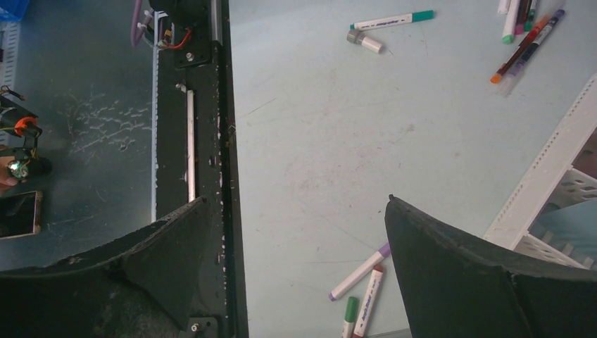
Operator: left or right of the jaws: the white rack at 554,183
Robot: right
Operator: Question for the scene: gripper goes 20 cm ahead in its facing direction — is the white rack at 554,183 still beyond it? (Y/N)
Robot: N
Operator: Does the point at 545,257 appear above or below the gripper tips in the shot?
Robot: below
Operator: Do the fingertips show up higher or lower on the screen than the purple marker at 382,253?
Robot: higher
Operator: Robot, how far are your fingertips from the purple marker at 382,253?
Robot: approximately 294 mm
